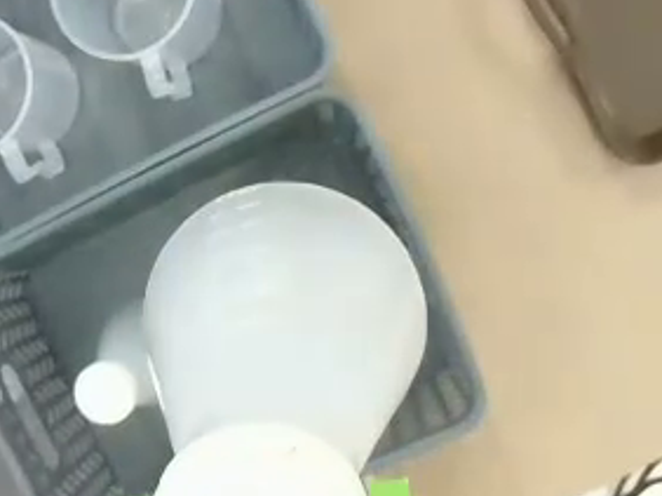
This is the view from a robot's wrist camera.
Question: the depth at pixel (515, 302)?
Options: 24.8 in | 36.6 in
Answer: 24.8 in

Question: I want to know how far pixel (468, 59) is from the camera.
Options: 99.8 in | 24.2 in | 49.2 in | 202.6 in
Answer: 24.2 in

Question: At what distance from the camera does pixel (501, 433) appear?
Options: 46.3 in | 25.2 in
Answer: 25.2 in

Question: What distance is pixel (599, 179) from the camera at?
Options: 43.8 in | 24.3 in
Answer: 24.3 in

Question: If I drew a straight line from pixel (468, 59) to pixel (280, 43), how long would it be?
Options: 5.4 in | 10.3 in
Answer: 5.4 in

